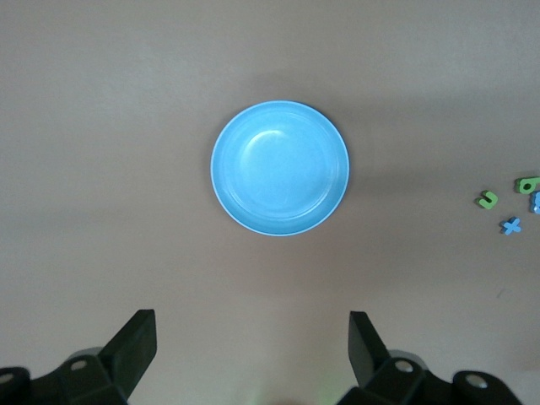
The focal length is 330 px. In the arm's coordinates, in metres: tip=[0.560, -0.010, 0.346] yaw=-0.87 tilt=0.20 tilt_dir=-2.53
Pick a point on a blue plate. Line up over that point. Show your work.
Blue plate: at (280, 166)
Spot straight below the gripper: (269, 181)
Gap right in the picture ≈ 0.017 m
Gap up in the picture ≈ 0.023 m
Picture right, in the arm's axes = (cos(yaw), sin(yaw)) = (cos(-0.87), sin(-0.87)) = (0.645, -0.764)
Picture up, in the arm's axes = (-sin(yaw), cos(yaw)) = (0.764, 0.645)
Move = gap right × picture right + gap up × picture up = 0.017 × (0.645, -0.764) + 0.023 × (0.764, 0.645) = (0.029, 0.002) m
Target = tip + move = (0.560, -0.010) + (0.029, 0.002) = (0.589, -0.008) m
Length of the move = √(0.029² + 0.002²) = 0.029 m
Lined up before the move (within 0.02 m)? 0.029 ≥ 0.02, so no
